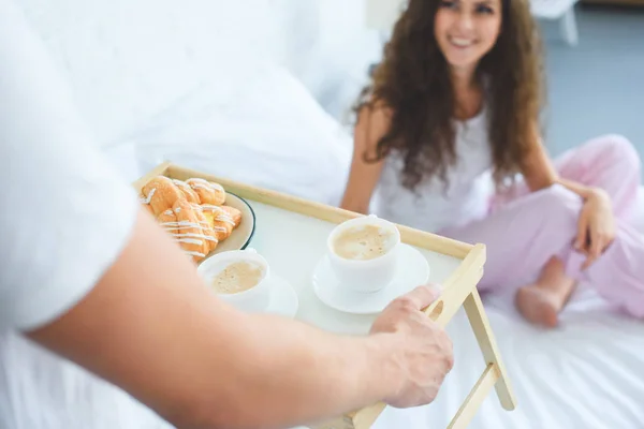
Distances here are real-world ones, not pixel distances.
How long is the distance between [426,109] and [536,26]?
31 centimetres

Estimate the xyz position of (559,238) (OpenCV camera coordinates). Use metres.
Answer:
(0.52, 0.05, 1.42)

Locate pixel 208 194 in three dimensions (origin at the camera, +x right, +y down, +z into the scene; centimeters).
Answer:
(-18, -3, 104)

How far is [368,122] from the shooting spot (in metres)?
1.43

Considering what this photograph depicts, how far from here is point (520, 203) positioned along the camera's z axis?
146 cm

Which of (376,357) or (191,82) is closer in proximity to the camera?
(376,357)

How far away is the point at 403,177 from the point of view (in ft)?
4.84

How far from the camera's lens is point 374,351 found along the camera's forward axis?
615 millimetres

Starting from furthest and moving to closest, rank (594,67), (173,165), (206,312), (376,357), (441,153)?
(594,67)
(441,153)
(173,165)
(376,357)
(206,312)

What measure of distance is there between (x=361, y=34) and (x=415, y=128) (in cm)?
93

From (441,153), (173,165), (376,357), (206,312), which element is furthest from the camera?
(441,153)

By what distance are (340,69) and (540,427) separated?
1316 millimetres

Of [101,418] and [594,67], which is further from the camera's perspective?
[594,67]

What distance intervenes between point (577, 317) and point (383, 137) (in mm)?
555

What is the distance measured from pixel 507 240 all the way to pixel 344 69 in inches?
35.3

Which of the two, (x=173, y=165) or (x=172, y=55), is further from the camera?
(x=172, y=55)

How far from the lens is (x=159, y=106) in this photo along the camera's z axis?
1470 millimetres

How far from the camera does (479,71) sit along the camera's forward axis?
4.91 ft

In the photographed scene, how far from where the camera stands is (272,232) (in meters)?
1.04

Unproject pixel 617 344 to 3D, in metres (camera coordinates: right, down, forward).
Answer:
(0.56, 0.25, 1.25)

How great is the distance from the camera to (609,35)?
10.3 feet

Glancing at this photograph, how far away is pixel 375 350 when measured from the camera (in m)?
0.62

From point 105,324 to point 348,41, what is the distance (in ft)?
6.22
